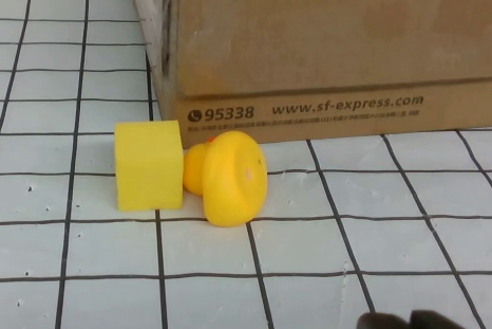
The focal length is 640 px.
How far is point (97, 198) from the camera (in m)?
0.355
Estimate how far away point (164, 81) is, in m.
0.374
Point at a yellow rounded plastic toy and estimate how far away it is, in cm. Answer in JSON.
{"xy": [232, 178], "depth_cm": 31.9}
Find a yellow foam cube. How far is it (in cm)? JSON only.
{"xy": [148, 165], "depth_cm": 32.8}
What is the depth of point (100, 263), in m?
0.317
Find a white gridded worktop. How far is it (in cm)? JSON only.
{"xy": [31, 252], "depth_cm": 32.2}
